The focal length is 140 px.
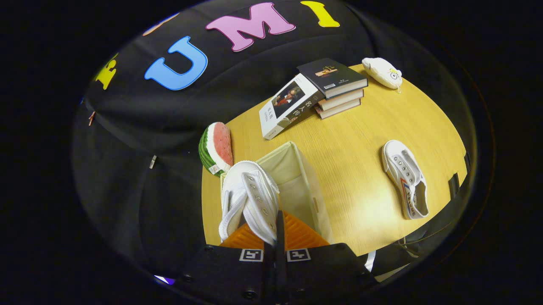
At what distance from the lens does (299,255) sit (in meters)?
0.062

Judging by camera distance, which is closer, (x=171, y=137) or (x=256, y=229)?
(x=256, y=229)

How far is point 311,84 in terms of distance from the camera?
0.385 metres

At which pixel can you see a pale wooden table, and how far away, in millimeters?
(360, 169), 333 millimeters

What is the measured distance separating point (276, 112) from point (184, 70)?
57.0cm

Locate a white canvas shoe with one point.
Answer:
(250, 199)

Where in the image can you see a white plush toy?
(382, 71)

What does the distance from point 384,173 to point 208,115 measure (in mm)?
894

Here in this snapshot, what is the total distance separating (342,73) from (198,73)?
0.659 meters

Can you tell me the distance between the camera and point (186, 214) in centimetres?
78.2

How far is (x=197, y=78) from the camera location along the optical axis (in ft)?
1.708

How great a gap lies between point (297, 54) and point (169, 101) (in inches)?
30.06

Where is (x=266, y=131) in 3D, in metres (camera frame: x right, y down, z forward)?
(-0.035, -0.115, 0.510)

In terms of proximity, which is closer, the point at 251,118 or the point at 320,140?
the point at 320,140

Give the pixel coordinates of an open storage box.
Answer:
[305,186]

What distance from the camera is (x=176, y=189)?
823mm

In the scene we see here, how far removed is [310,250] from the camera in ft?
0.214

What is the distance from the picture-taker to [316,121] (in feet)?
1.546

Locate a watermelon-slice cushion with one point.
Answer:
(216, 148)

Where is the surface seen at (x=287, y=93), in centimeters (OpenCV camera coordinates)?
(4.5, -27.5, 46.4)

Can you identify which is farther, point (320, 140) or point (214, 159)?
point (214, 159)

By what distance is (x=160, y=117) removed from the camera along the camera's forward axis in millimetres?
607
